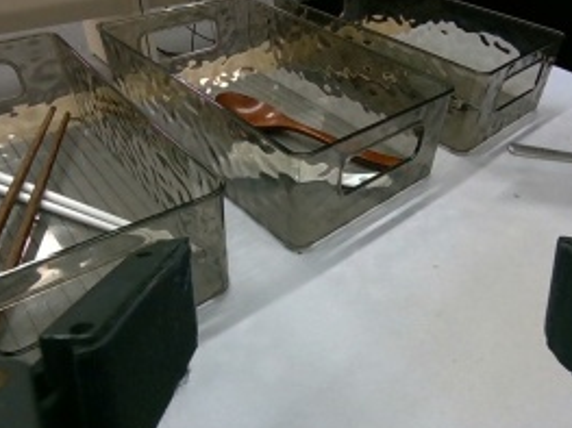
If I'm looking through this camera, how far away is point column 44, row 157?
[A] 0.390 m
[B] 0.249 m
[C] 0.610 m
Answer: [A] 0.390 m
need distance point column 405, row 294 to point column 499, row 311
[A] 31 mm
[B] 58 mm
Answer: [B] 58 mm
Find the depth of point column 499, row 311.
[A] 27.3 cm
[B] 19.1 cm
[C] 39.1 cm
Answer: [A] 27.3 cm
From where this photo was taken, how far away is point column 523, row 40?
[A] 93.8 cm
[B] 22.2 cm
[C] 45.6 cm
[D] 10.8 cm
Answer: [C] 45.6 cm
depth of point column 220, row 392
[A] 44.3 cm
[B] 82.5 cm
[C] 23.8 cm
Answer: [C] 23.8 cm
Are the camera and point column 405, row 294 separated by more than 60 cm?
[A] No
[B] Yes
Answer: [A] No
